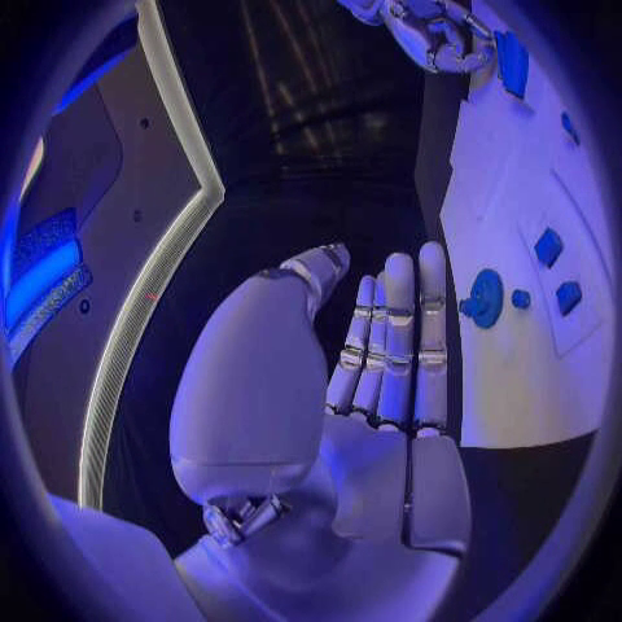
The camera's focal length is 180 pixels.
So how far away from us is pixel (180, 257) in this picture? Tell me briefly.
Approximately 1.21 m.

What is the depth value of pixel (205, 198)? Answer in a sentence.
That's 1.35 m.

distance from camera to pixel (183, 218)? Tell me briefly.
1.21 m.

